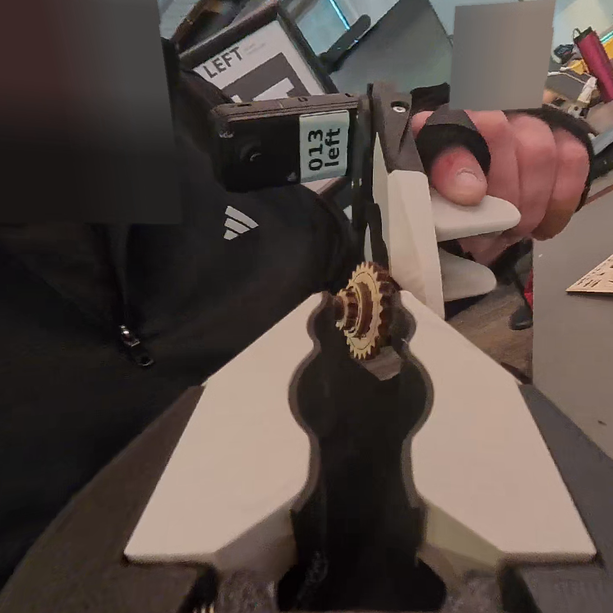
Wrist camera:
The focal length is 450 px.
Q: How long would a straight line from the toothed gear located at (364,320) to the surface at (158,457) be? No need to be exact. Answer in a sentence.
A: The Euclidean distance from the toothed gear located at (364,320) to the surface at (158,457) measures 3 in.
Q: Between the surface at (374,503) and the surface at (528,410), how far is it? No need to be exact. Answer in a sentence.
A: The segment joining the surface at (528,410) and the surface at (374,503) has a length of 10 in.
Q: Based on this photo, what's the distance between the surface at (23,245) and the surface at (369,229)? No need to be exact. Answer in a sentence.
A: A string stretched from the surface at (23,245) to the surface at (369,229) would measure 7 in.
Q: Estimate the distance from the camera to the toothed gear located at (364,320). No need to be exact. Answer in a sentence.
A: The toothed gear located at (364,320) has a depth from the camera of 6 in.
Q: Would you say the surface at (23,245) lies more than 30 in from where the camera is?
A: No
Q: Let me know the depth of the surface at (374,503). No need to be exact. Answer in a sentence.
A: Looking through the camera, the surface at (374,503) is about 12 in away.
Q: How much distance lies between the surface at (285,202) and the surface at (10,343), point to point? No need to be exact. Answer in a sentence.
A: The distance from the surface at (285,202) to the surface at (10,343) is 8 in.
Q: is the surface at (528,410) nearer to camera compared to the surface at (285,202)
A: Yes
